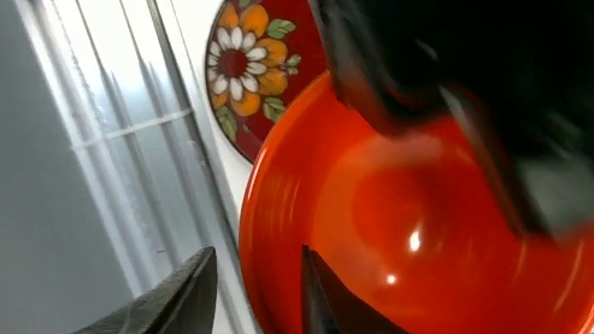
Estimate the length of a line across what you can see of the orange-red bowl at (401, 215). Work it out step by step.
Actual size ≈ 10.9 cm
Edge pixels: (244, 200), (591, 324)
Size in pixels = √((591 − 244)² + (324 − 200)²) = 368 px
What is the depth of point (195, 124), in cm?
35.0
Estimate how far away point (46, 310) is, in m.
0.40
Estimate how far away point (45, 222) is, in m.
0.37
